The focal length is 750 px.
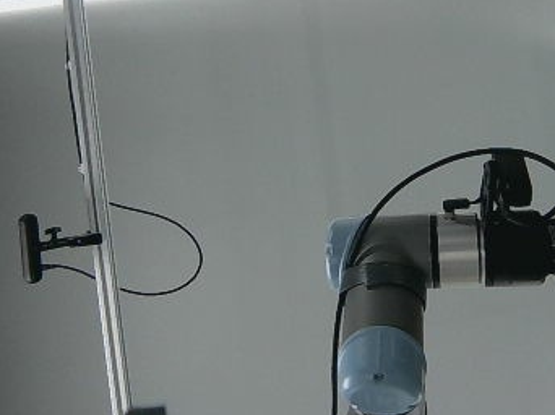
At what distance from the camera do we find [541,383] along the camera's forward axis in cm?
166.3

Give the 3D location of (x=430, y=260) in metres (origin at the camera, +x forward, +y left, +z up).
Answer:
(0.694, -0.142, -0.049)

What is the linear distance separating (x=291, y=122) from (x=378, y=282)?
114.1 centimetres

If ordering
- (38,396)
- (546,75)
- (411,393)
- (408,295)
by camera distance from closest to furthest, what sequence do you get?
(411,393) < (408,295) < (546,75) < (38,396)

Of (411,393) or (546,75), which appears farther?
(546,75)

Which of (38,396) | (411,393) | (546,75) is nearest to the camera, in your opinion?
(411,393)

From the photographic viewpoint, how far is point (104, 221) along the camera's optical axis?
1472mm

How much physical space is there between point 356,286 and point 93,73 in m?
0.941

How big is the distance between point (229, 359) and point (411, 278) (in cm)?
116.9

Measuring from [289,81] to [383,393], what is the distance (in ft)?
4.071

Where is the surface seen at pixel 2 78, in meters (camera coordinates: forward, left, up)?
(2.058, 0.731, 0.346)

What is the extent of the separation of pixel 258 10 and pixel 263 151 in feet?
1.115

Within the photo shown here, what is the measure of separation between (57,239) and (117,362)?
26.7 centimetres

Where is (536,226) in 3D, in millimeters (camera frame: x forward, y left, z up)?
(693, -242, -18)

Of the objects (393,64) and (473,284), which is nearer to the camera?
(473,284)

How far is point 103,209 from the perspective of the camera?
4.817ft

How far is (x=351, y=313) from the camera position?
682mm

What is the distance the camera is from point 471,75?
5.710 ft

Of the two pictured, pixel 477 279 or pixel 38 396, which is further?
pixel 38 396

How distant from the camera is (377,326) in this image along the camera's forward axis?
2.143 ft

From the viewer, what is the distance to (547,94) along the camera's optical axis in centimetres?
171.6

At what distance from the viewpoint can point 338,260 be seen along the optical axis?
0.768 meters

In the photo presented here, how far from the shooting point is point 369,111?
5.799 ft
